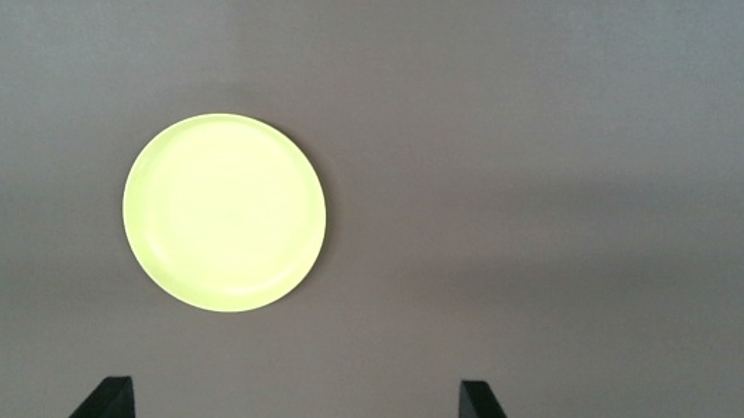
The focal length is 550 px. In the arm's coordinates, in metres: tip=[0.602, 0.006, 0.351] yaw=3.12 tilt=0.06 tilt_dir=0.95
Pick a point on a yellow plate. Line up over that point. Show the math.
Yellow plate: pixel (224, 195)
Where the gripper would land: (336, 197)
Gap right in the image ≈ -0.104 m
Gap up in the image ≈ 0.003 m
Image right, in the arm's axes = (cos(yaw), sin(yaw)) = (cos(3.12), sin(3.12)) = (-1.000, 0.022)
Image up, in the arm's axes = (-sin(yaw), cos(yaw)) = (-0.022, -1.000)
Move = gap right * image right + gap up * image up = -0.104 * (-1.000, 0.022) + 0.003 * (-0.022, -1.000) = (0.104, -0.005) m
New position = tip + move = (0.602, 0.006) + (0.104, -0.005) = (0.706, 0.001) m
Length of the move = sqrt(0.104^2 + (-0.005)^2) = 0.104 m
Already lined up (within 0.02 m)? 0.104 >= 0.02, so no
